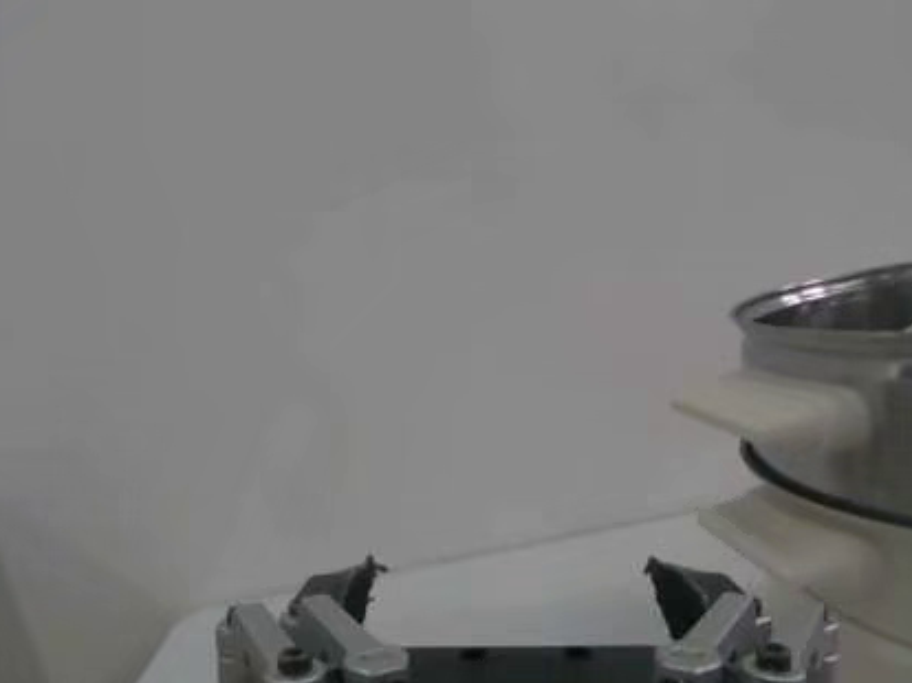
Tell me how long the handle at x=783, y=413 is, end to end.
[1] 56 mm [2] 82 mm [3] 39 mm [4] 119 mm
[2] 82 mm
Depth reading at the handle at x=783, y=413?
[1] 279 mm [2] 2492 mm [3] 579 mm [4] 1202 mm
[1] 279 mm
